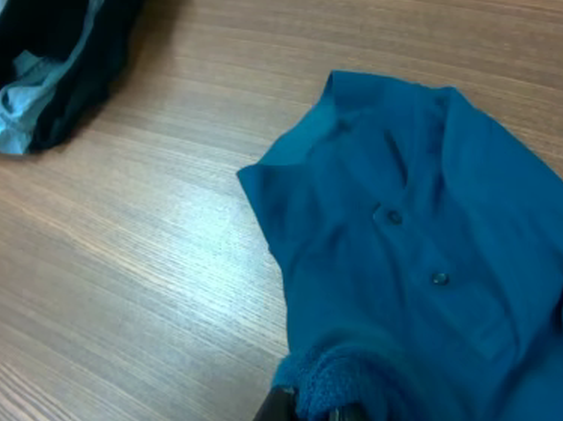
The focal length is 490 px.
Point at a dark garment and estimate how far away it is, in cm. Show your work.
Location: (82, 93)
Opposite edges: (83, 51), (119, 71)
Span in pixels = sqrt((119 - 83)^2 + (71 - 51)^2) = 41 px
Actual span ≈ 4.3 cm
Depth = focal length * actual span / span in pixels = 490 * 4.3 / 41 = 51.4 cm
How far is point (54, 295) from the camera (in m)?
0.449
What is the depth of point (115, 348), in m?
0.411
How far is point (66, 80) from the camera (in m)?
0.513
